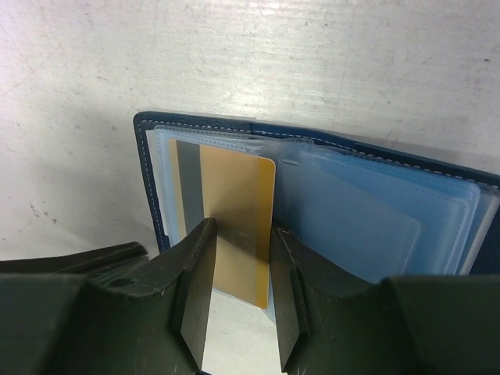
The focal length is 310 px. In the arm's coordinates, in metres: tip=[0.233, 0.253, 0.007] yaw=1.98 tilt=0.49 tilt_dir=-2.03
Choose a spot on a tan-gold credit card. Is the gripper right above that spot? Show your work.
Tan-gold credit card: at (224, 185)
Spot straight below the gripper: (242, 225)
Gap right in the image ≈ -0.006 m
Gap up in the image ≈ 0.023 m
Image right, in the arm's axes = (cos(yaw), sin(yaw)) = (cos(1.98), sin(1.98)) = (-0.398, 0.917)
Image up, in the arm's axes = (-sin(yaw), cos(yaw)) = (-0.917, -0.398)
Move = gap right × image right + gap up × image up = -0.006 × (-0.398, 0.917) + 0.023 × (-0.917, -0.398) = (-0.019, -0.015) m
Goal = tip + move = (0.233, 0.253) + (-0.019, -0.015) = (0.214, 0.238) m
Distance to move = √((-0.019)² + (-0.015)²) = 0.024 m
Lined up (within 0.02 m)? 0.024 ≥ 0.02, so no
